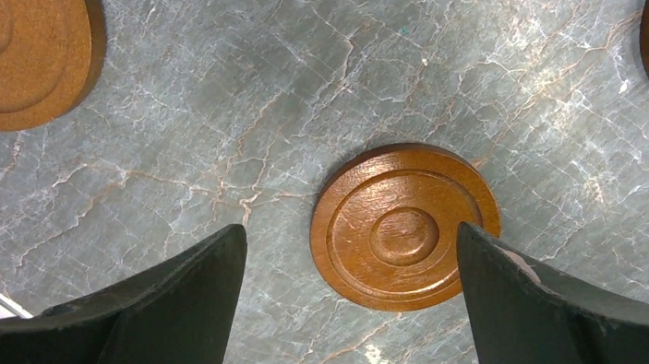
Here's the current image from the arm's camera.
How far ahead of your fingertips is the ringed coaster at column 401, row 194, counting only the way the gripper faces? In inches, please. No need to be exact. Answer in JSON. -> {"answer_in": 2}
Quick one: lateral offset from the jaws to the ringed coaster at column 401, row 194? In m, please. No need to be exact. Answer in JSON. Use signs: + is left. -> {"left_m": -0.03}
